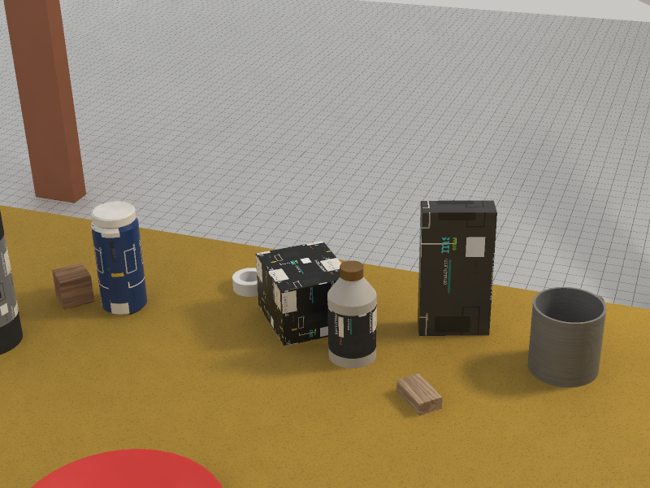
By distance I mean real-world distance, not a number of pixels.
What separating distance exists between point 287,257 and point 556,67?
3641 mm

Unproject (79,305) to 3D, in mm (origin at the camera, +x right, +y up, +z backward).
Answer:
(-349, -87, -1460)

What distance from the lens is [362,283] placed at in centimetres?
127.7

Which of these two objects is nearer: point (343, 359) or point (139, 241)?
point (343, 359)

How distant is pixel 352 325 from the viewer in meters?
1.280

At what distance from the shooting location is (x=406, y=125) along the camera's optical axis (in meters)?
4.131

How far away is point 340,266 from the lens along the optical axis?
4.190 feet

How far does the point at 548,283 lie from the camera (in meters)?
2.983

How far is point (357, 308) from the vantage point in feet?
4.167

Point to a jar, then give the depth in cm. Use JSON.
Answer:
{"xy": [119, 258], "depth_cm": 138.8}

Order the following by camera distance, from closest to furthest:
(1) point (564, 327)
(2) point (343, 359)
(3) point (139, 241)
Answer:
(1) point (564, 327)
(2) point (343, 359)
(3) point (139, 241)

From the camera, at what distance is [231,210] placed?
136.28 inches

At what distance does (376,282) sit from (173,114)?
2945mm

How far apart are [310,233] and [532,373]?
80.42 inches

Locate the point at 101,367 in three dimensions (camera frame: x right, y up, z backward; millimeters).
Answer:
(-288, -159, -1323)

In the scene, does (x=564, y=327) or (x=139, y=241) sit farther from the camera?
(x=139, y=241)

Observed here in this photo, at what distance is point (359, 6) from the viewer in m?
5.806

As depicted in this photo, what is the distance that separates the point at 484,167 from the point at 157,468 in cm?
278.4
